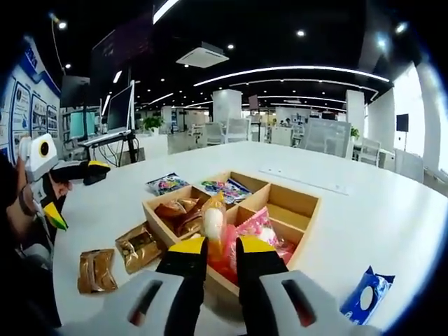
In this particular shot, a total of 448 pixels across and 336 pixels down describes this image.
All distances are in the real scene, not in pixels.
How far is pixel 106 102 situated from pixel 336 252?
22.295ft

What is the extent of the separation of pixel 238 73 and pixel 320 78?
2.725 m

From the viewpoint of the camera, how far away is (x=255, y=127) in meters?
3.591

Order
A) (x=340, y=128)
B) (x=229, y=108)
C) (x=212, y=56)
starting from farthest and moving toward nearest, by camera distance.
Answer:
(x=229, y=108) → (x=212, y=56) → (x=340, y=128)

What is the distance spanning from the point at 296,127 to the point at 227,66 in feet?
10.875

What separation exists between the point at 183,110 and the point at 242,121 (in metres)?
3.386

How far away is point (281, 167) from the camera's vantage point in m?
0.495

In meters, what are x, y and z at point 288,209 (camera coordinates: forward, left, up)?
(0.239, -0.118, -0.070)

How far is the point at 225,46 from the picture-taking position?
2.404 m

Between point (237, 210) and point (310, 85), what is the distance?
5.964 metres

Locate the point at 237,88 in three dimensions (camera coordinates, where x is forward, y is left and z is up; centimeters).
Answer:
(510.5, -60.9, 325.2)

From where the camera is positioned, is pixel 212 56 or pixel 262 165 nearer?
pixel 262 165

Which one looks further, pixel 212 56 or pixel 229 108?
pixel 229 108

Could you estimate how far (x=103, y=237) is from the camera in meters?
0.163

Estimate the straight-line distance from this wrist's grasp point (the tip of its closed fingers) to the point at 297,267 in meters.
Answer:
0.101

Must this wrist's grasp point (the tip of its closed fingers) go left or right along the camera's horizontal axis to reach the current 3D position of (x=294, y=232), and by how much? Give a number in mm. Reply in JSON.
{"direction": "right", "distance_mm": 72}

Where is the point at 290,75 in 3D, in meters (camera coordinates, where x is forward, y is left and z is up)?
(3.748, -2.285, 3.178)

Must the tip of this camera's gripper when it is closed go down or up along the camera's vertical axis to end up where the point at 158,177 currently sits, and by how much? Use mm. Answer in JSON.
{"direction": "up", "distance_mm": 35}

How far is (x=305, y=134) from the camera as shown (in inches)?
45.44

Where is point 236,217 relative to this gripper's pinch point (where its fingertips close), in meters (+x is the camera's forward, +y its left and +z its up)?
(0.067, -0.009, -0.009)

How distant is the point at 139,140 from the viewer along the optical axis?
164.2 cm

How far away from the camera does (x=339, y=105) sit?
4.041 meters

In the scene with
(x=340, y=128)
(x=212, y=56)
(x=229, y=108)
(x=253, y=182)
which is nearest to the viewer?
(x=253, y=182)

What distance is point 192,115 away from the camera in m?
5.213

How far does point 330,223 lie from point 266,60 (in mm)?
4265

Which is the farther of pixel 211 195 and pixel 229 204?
pixel 211 195

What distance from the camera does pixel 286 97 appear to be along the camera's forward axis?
4.897 metres
